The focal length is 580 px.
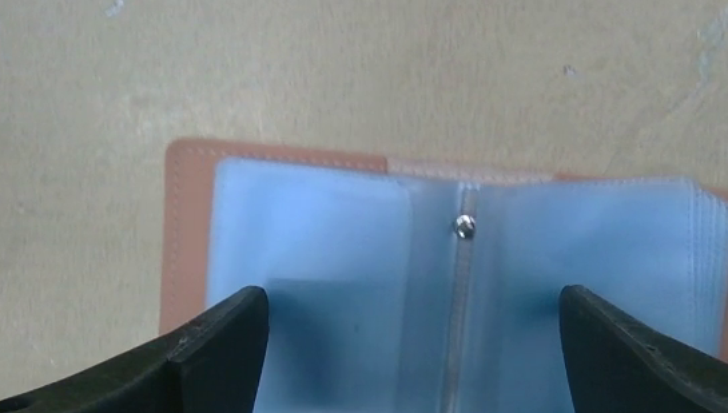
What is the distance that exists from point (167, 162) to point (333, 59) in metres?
0.052

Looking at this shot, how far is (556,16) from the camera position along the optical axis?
0.467ft

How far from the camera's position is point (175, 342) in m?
0.106

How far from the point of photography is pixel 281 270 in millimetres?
159

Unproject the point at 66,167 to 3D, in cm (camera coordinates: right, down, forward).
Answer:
(-8.0, -1.0, 16.6)

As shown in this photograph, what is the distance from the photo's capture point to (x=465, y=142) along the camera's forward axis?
150 mm

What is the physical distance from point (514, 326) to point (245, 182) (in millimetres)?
82

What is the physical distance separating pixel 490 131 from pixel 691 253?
61 mm

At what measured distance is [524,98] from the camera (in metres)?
0.146

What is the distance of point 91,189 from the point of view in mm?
166

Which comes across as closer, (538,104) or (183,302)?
(538,104)

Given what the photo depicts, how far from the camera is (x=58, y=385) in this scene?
90 millimetres

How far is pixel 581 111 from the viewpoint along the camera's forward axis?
144 mm

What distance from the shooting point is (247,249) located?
160mm

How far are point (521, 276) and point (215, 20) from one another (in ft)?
0.337

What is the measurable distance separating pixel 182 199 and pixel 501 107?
3.48 inches

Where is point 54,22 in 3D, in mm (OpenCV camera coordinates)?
(-80, -48, 160)

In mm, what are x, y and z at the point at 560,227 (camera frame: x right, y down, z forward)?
(51, 6, 147)

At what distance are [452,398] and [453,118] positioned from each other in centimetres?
7.6

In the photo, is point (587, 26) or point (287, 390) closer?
point (587, 26)
